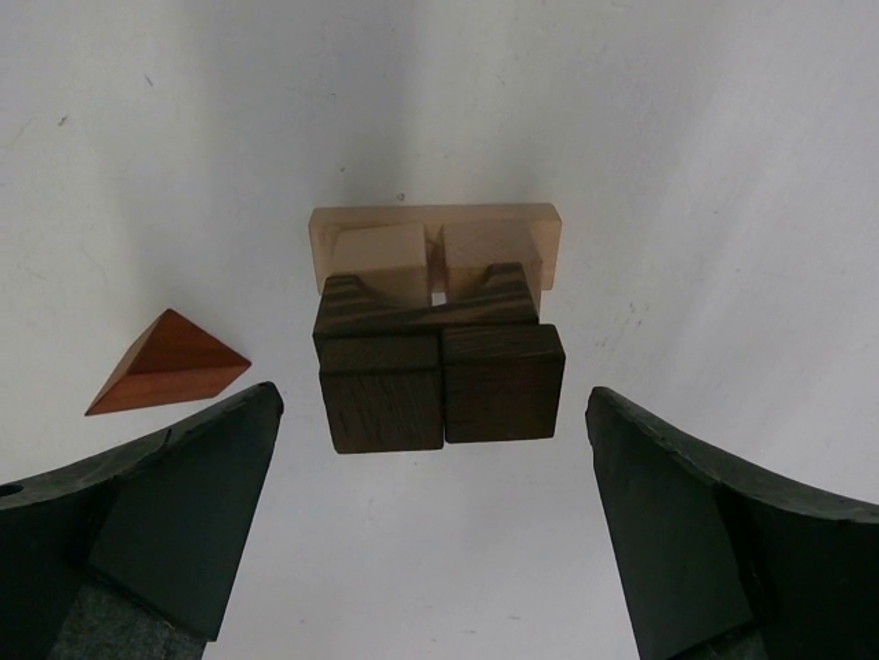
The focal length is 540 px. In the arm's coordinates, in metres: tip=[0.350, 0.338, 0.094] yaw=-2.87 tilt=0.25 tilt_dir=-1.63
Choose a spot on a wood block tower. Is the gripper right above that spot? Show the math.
Wood block tower: at (437, 323)
Spot straight below the gripper: (431, 393)
Error right in the image: about 0.002 m
Error up in the image: about 0.020 m
Image right, in the arm's axes = (cos(yaw), sin(yaw)) = (cos(-2.87), sin(-2.87)) = (-0.963, -0.268)
Image up, in the arm's axes = (-sin(yaw), cos(yaw)) = (0.268, -0.963)
Move = error right * image right + error up * image up = 0.002 * (-0.963, -0.268) + 0.020 * (0.268, -0.963) = (0.003, -0.020) m
New position = tip + move = (0.350, 0.338) + (0.003, -0.020) = (0.353, 0.318) m
Distance to move = sqrt(0.003^2 + (-0.020)^2) = 0.02022 m
Lined up (within 0.02 m)? 0.02022 >= 0.02, so no
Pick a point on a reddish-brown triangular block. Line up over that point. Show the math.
Reddish-brown triangular block: at (166, 363)
Spot straight below the gripper: (431, 393)
Error right in the image: about -0.099 m
Error up in the image: about -0.028 m, after correcting for the viewing angle (in raw pixels, the point is above the landing spot)
Image right, in the arm's axes = (cos(yaw), sin(yaw)) = (cos(-2.87), sin(-2.87)) = (-0.963, -0.268)
Image up, in the arm's axes = (-sin(yaw), cos(yaw)) = (0.268, -0.963)
Move = error right * image right + error up * image up = -0.099 * (-0.963, -0.268) + (-0.028) * (0.268, -0.963) = (0.088, 0.053) m
New position = tip + move = (0.350, 0.338) + (0.088, 0.053) = (0.438, 0.391) m
Distance to move = sqrt(0.088^2 + 0.053^2) = 0.103 m
Lined up to begin with (within 0.02 m)? 0.103 >= 0.02, so no
